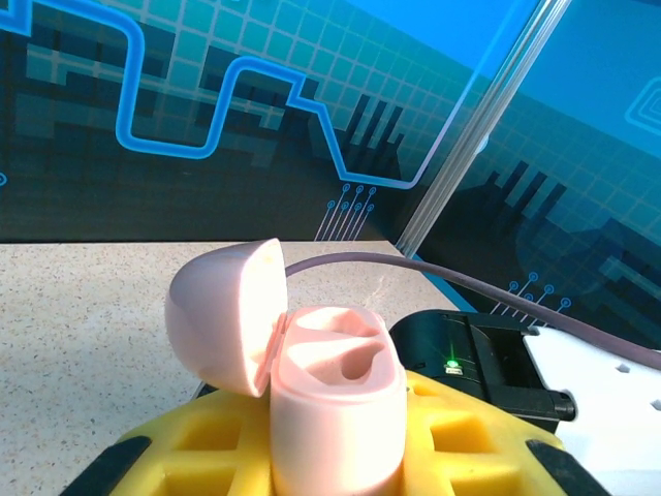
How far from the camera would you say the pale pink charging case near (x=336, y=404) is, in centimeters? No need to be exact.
5 cm.

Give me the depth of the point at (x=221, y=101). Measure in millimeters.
534 mm.

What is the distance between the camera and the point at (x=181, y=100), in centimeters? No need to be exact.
50 cm.

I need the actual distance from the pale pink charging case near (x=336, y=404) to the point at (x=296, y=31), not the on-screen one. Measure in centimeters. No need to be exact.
57 cm.

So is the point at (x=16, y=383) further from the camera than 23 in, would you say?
No.

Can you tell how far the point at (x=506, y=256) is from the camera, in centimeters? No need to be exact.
82 cm.

